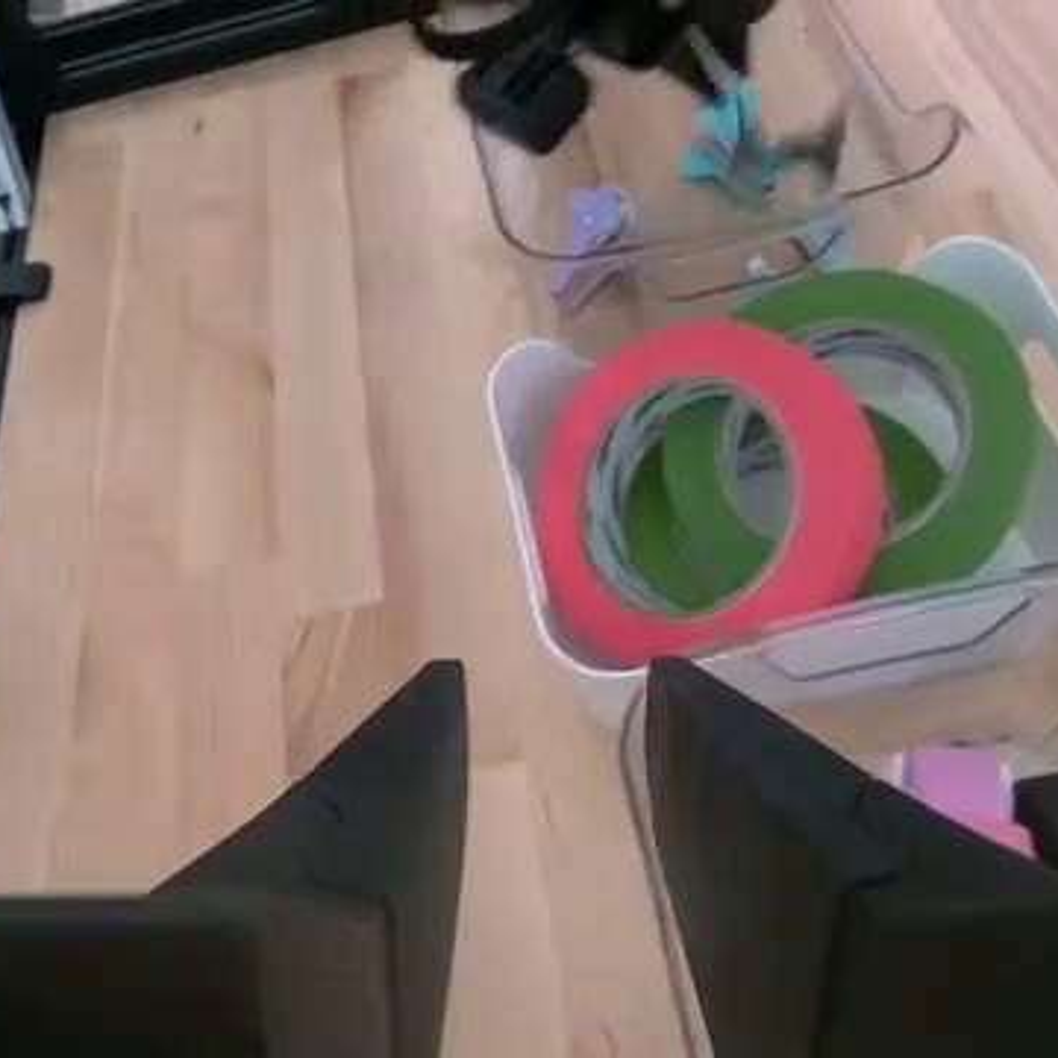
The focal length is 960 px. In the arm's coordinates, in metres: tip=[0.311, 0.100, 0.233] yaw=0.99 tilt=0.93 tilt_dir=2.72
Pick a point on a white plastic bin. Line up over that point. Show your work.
White plastic bin: pixel (886, 642)
Going straight down, the gripper lands at: (656, 974)
Error right in the image ~ 0.076 m
Error up in the image ~ 0.075 m
Image right, in the arm's axes = (cos(yaw), sin(yaw)) = (cos(0.99), sin(0.99)) = (0.549, 0.836)
Image up, in the arm's axes = (-sin(yaw), cos(yaw)) = (-0.836, 0.549)
Move = error right * image right + error up * image up = 0.076 * (0.549, 0.836) + 0.075 * (-0.836, 0.549) = (-0.021, 0.105) m
Target = tip + move = (0.311, 0.100) + (-0.021, 0.105) = (0.290, 0.205) m
Distance to move = sqrt((-0.021)**2 + 0.105**2) = 0.107 m
Lined up to begin with (within 0.02 m)? 0.107 >= 0.02, so no
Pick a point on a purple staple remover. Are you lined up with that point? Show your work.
Purple staple remover: pixel (601, 204)
Going straight down, the gripper lands at: (656, 974)
Error right in the image ~ 0.008 m, ignoring height (the point only appears left of the landing spot because of the viewpoint)
Error up in the image ~ 0.318 m
Image right, in the arm's axes = (cos(yaw), sin(yaw)) = (cos(0.99), sin(0.99)) = (0.549, 0.836)
Image up, in the arm's axes = (-sin(yaw), cos(yaw)) = (-0.836, 0.549)
Move = error right * image right + error up * image up = 0.008 * (0.549, 0.836) + 0.318 * (-0.836, 0.549) = (-0.261, 0.181) m
Target = tip + move = (0.311, 0.100) + (-0.261, 0.181) = (0.050, 0.281) m
Distance to move = sqrt((-0.261)**2 + 0.181**2) = 0.318 m
Lined up (within 0.02 m)? 0.318 >= 0.02, so no
